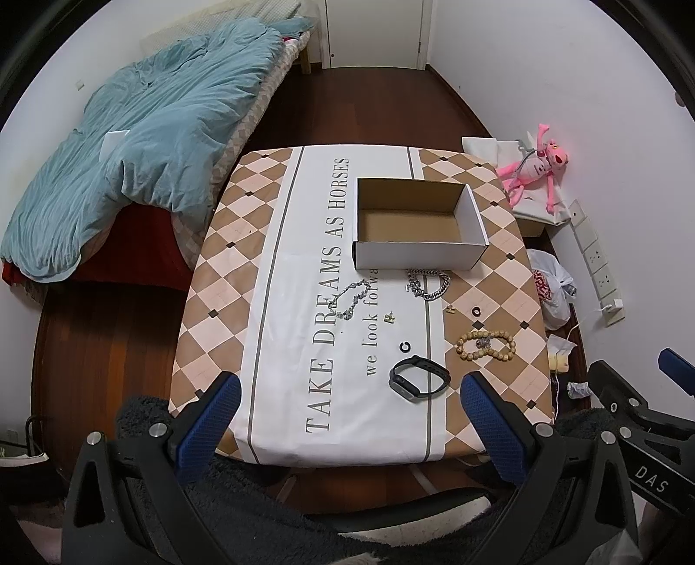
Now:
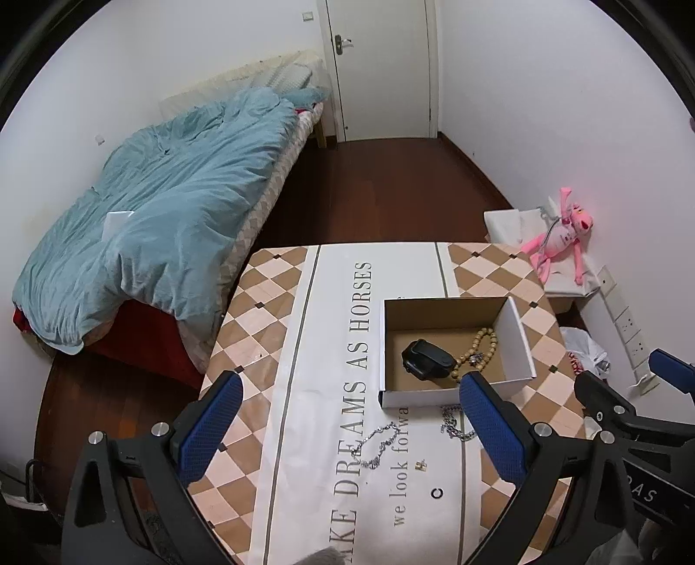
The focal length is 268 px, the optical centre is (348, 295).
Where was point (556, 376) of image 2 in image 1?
[513, 263]
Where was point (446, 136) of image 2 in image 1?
[434, 69]
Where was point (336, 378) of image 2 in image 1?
[316, 244]
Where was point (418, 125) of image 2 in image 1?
[407, 57]
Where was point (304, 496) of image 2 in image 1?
[287, 348]
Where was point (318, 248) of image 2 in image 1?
[302, 148]
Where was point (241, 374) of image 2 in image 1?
[232, 249]
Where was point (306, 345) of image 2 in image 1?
[290, 220]
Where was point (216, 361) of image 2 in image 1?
[209, 243]
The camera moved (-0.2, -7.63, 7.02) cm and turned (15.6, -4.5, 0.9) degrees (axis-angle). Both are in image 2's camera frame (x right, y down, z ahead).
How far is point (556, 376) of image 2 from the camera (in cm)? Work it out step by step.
In image 1: (513, 263)
Lens distortion: too large to triangulate
Depth ≈ 29.4 cm
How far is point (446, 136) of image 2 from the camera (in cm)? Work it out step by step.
In image 1: (434, 69)
Lens distortion: too large to triangulate
Depth ≈ 195.2 cm
